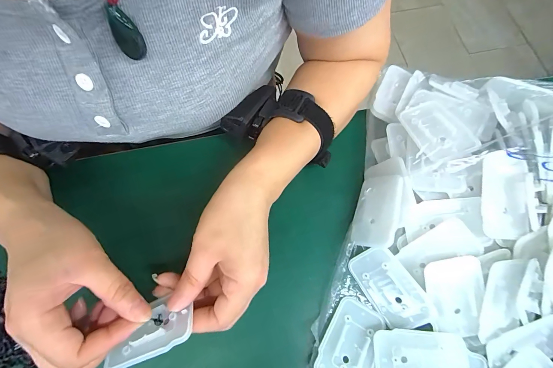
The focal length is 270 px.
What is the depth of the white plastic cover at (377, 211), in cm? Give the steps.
Endpoints: (381, 176), (373, 247)
True span ≈ 6.6 cm
Apparent span = √((381 - 373)² + (247 - 176)²) = 71 px
Distance = focal length × true span / apparent span = 270 × 6.6 / 71 = 25.1 cm
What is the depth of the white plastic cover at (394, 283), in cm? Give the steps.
Endpoints: (363, 251), (420, 326)
True span ≈ 8.1 cm
Apparent span = √((420 - 363)² + (326 - 251)²) = 94 px
Distance = focal length × true span / apparent span = 270 × 8.1 / 94 = 23.3 cm
